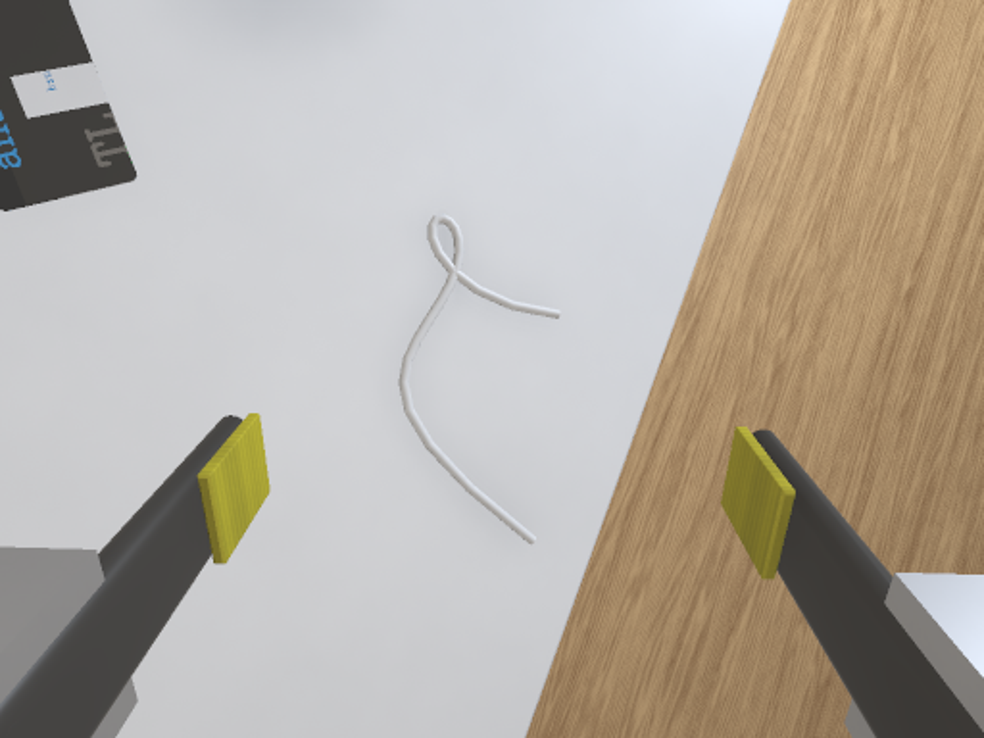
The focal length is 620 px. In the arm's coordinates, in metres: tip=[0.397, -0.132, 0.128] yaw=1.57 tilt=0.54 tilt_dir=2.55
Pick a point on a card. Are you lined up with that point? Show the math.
Card: pixel (52, 110)
Spot straight below the gripper: (381, 423)
Offset right in the image ≈ -0.142 m
Offset up in the image ≈ 0.130 m
Image right, in the arm's axes = (cos(yaw), sin(yaw)) = (cos(1.57), sin(1.57)) = (0.001, 1.000)
Image up, in the arm's axes = (-sin(yaw), cos(yaw)) = (-1.000, 0.001)
Move = offset right × image right + offset up × image up = -0.142 × (0.001, 1.000) + 0.130 × (-1.000, 0.001) = (-0.130, -0.142) m
Goal = tip + move = (0.397, -0.132) + (-0.130, -0.142) = (0.267, -0.274) m
Length of the move = √((-0.130)² + (-0.142)²) = 0.193 m
Lined up (within 0.02 m)? 0.193 ≥ 0.02, so no
